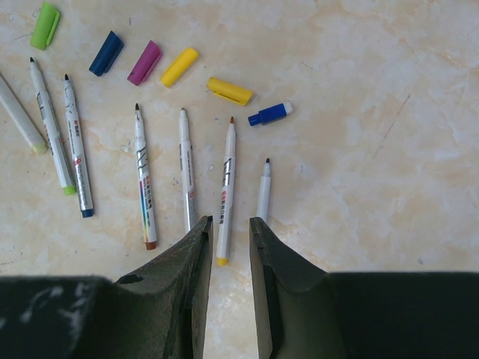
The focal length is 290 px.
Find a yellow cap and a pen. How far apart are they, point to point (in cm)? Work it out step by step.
Yellow cap: at (238, 95), depth ≈ 26.1 cm
Pen: at (228, 168), depth ≈ 26.4 cm
Gap across the image ≈ 6.6 cm
Depth gap = 26.4 - 26.1 = 0.3 cm
Straight-line distance = sqrt(gap across the image^2 + depth gap^2) = sqrt(6.6^2 + 0.3^2) = 6.6 cm
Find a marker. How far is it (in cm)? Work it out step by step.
Location: (43, 101)
Opposite edges: (33, 59), (70, 195)
Size in the image = sqrt((70 - 33)^2 + (195 - 59)^2) = 141 px
Real size ≈ 13.3 cm
Depth = focal length * real size / size in the image = 290 * 13.3 / 141 = 27.4 cm
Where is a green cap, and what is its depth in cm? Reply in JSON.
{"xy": [49, 16], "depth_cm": 26.7}
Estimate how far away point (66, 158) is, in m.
0.28
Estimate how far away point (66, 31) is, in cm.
27.6
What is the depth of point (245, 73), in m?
0.27
